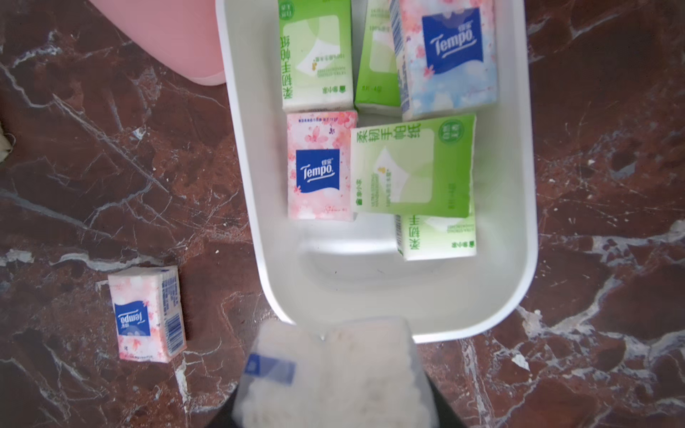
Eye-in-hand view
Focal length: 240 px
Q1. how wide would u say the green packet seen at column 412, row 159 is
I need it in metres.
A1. 0.071 m

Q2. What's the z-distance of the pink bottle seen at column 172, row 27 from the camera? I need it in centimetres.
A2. 13.8 cm

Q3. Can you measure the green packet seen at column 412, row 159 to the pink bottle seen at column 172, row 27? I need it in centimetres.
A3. 15.6 cm

